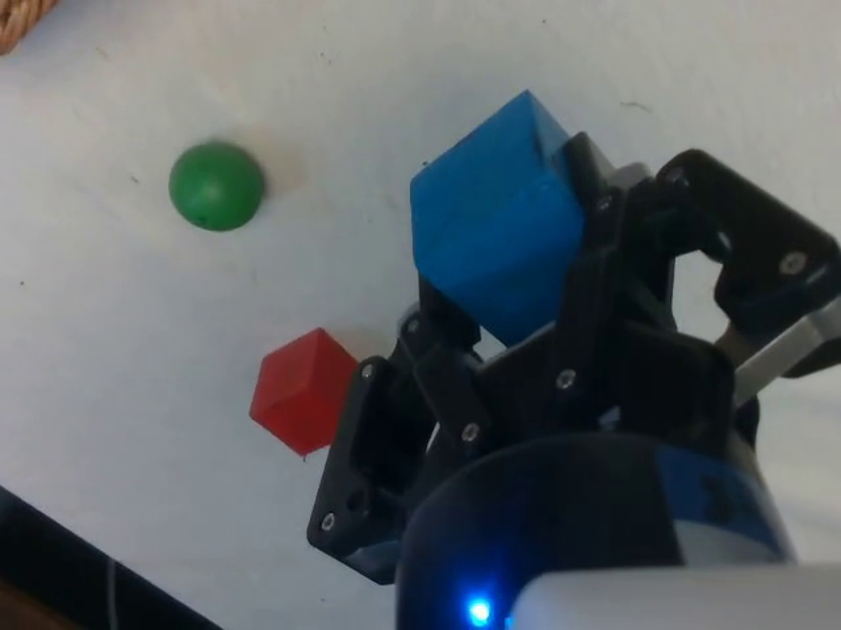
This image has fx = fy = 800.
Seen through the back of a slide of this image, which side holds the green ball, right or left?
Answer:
right
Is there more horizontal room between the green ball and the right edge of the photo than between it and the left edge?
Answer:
yes
